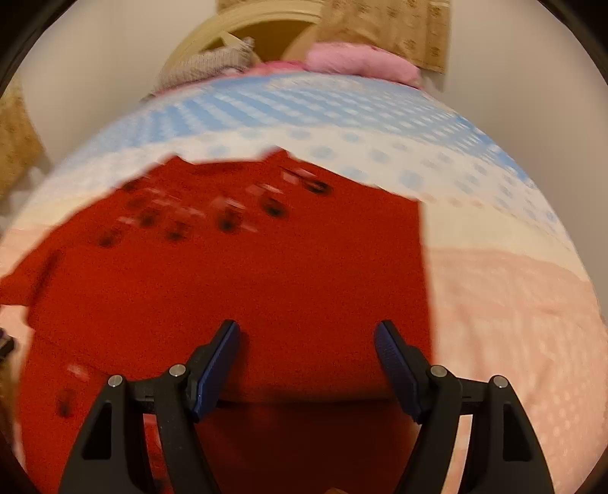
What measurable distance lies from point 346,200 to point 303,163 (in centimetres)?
7.1

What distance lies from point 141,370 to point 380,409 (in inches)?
5.57

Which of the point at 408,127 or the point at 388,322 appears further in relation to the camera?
the point at 408,127

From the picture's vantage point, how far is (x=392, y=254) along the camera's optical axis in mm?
164

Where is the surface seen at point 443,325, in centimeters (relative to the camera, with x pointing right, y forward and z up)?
(9.2, 13.7, -4.2)

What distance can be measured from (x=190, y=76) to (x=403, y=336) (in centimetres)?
152.5

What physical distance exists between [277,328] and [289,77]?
87.9 cm

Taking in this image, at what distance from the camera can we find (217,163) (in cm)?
23.9

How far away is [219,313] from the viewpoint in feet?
0.446

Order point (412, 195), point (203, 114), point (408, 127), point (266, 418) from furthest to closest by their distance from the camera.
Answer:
point (203, 114), point (408, 127), point (412, 195), point (266, 418)

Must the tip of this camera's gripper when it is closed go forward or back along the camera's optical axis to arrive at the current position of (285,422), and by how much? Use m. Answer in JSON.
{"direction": "back", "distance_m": 0.029}

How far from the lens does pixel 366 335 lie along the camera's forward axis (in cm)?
12.7

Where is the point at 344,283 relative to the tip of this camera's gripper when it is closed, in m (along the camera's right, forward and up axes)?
(0.023, 0.021, 0.024)

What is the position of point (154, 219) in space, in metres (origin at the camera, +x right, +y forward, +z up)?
(-0.149, 0.194, 0.043)

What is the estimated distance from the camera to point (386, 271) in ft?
0.507

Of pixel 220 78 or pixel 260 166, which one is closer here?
pixel 260 166

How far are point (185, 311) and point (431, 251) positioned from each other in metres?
0.189

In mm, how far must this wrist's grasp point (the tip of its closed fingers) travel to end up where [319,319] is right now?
10

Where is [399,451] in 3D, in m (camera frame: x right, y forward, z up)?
(0.049, 0.087, -0.099)

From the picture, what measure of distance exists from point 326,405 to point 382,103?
1.922 ft

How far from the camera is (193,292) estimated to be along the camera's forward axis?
143mm

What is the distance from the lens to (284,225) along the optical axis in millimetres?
186

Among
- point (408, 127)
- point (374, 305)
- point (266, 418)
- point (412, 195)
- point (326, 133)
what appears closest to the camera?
point (266, 418)

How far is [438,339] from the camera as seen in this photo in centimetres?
13.1

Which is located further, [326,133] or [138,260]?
[326,133]

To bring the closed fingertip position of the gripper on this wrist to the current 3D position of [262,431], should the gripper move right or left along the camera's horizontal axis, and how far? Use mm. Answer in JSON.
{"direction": "left", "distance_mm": 24}

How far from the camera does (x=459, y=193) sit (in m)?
0.226
